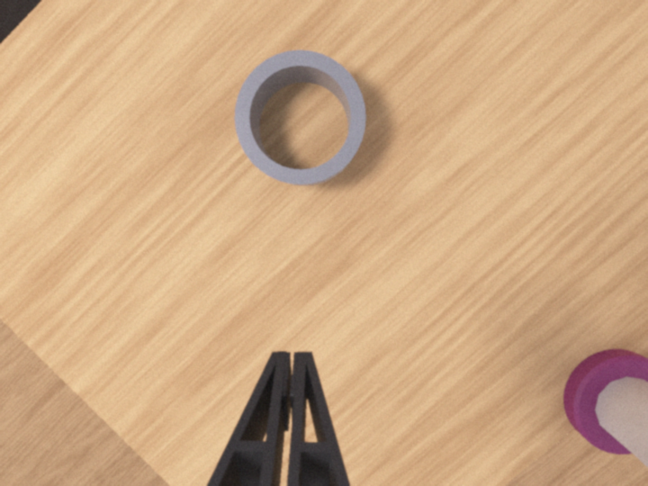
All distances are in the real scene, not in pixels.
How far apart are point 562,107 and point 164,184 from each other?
1.138ft

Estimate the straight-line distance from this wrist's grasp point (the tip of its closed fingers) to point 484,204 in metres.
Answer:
0.302

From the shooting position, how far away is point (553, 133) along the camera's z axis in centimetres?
37.8

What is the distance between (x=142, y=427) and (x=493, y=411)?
322mm

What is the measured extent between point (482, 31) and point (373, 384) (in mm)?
319

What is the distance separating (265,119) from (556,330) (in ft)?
1.042

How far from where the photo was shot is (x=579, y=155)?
0.379 metres

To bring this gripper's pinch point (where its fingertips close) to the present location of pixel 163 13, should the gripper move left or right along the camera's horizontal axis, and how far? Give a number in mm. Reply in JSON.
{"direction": "left", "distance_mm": 125}

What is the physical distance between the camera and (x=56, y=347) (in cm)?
40.2

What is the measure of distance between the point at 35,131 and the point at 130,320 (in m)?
0.182

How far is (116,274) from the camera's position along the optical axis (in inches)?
15.51

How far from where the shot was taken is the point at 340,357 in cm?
40.0

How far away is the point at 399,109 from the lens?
14.84 inches

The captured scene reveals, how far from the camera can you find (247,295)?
39.5 centimetres

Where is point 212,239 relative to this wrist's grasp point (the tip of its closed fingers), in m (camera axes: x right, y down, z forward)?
(-0.089, -0.041, 0.258)

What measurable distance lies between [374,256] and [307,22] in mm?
206

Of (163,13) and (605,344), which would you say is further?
(605,344)

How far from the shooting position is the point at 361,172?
15.06 inches

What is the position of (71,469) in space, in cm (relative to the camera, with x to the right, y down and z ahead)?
(-77.5, 69.5, 136.0)

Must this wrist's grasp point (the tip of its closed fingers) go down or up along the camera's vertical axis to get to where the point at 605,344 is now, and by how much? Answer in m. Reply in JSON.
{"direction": "down", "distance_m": 0.053}

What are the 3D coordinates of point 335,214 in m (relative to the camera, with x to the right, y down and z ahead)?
(0.010, -0.025, 0.387)

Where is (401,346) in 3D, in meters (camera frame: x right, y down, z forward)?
(0.070, 0.093, 0.398)

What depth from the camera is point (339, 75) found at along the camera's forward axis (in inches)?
12.91
